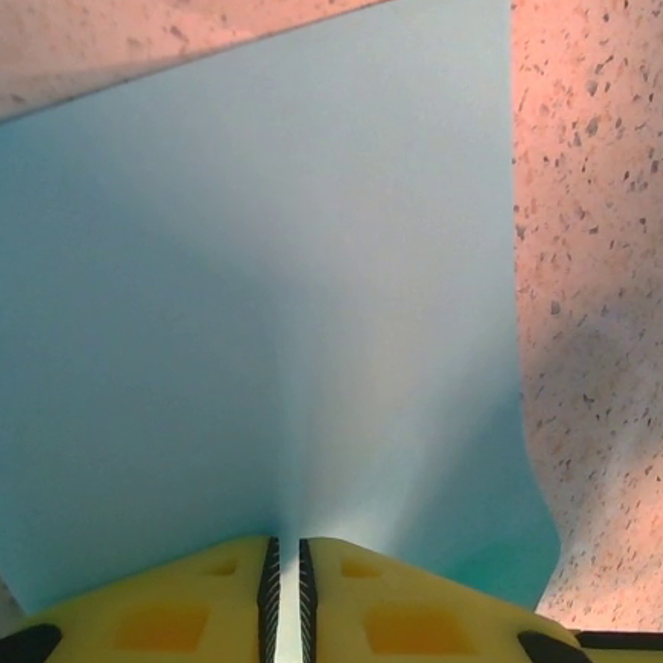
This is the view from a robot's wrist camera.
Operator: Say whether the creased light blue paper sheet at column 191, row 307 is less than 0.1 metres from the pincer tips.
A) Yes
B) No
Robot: A
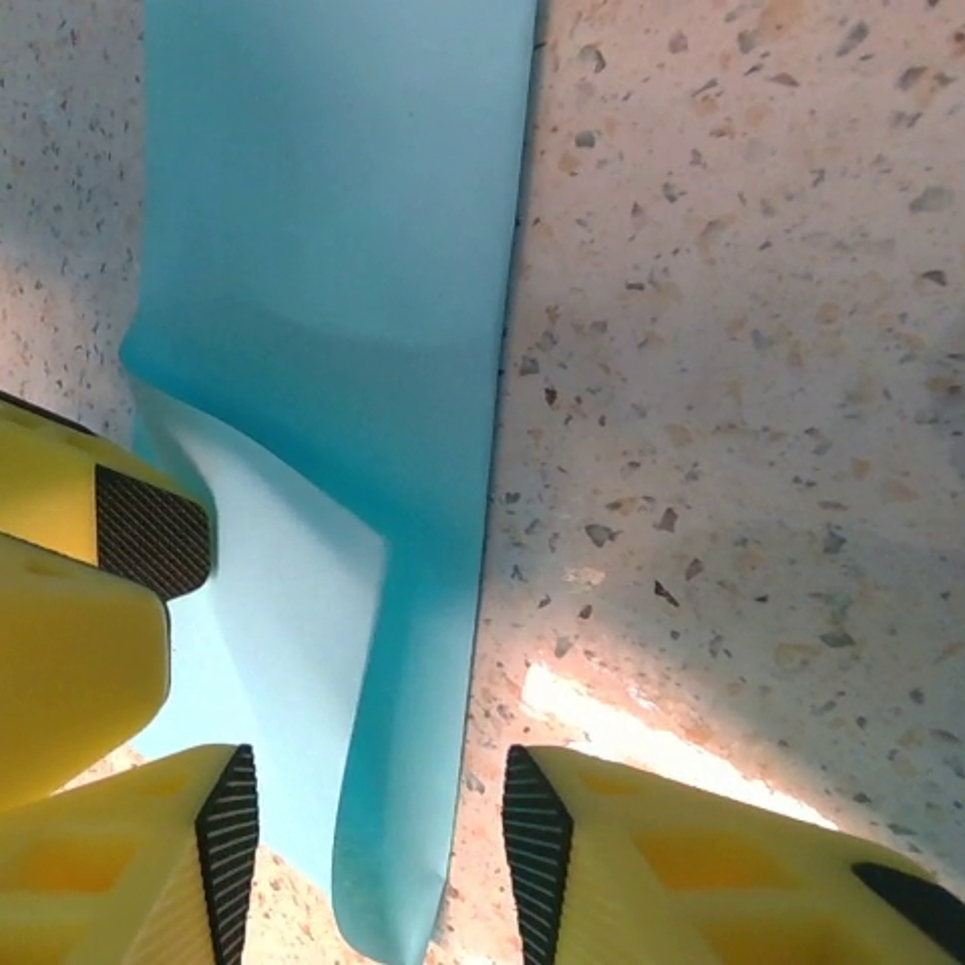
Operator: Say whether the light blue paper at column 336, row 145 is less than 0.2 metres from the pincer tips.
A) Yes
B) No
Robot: A
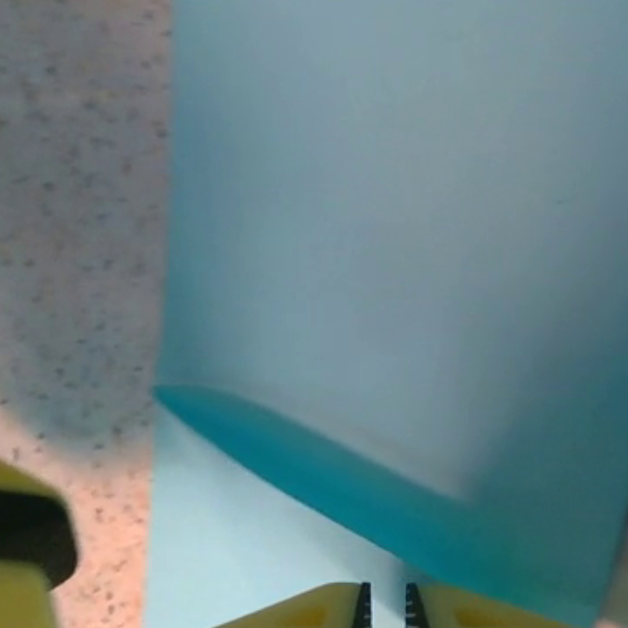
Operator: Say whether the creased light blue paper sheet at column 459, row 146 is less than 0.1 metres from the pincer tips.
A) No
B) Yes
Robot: B
